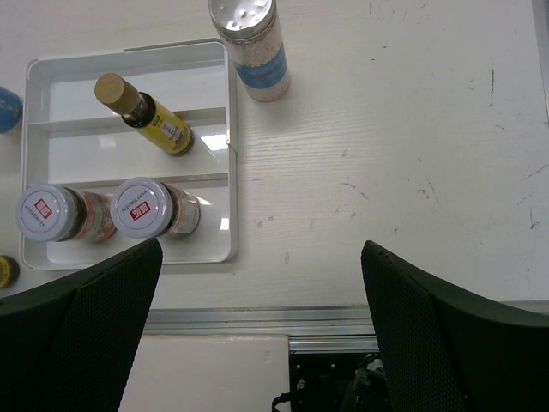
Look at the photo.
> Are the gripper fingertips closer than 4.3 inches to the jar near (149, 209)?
No
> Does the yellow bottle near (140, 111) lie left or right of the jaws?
left
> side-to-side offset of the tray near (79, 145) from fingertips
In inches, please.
left by 10.2
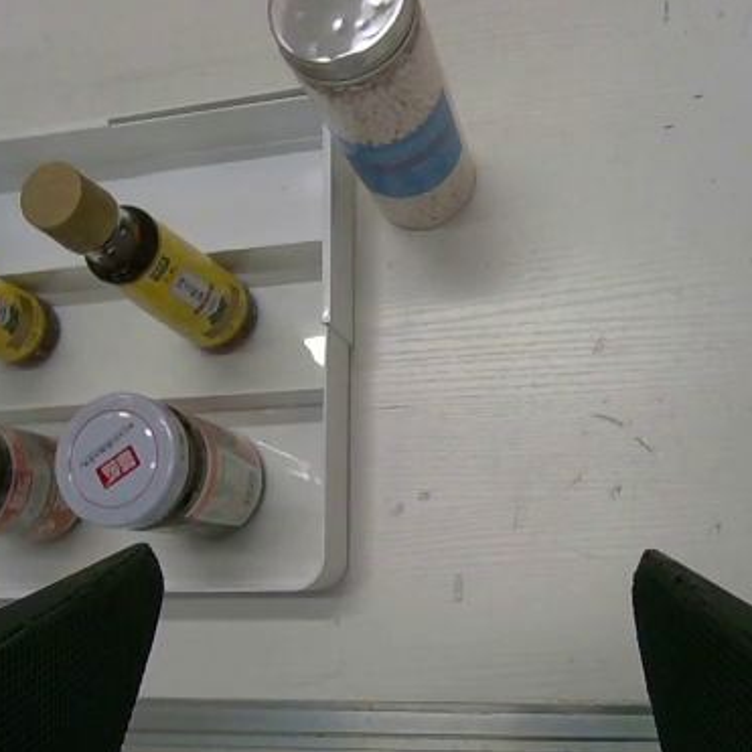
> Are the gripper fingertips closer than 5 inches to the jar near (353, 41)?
No
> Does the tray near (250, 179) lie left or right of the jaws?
left
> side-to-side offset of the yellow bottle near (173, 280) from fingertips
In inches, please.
left by 4.5
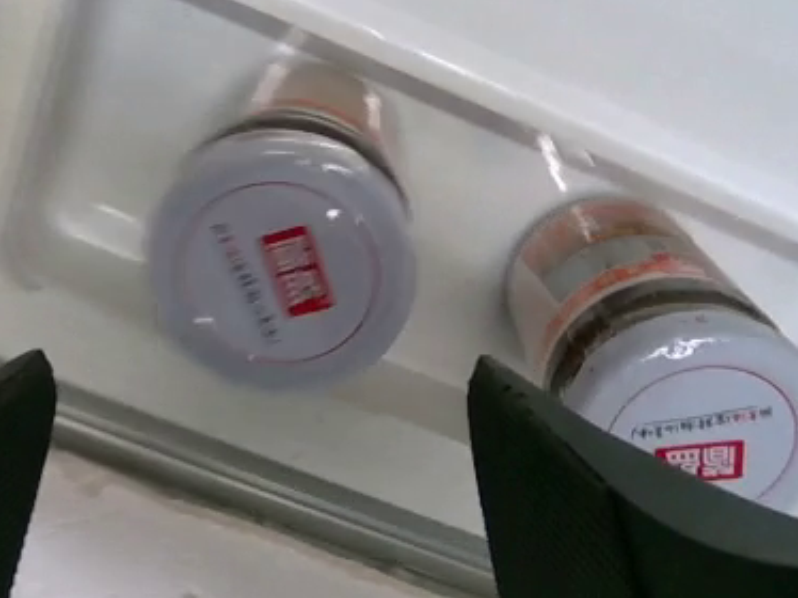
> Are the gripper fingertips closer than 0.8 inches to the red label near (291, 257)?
No
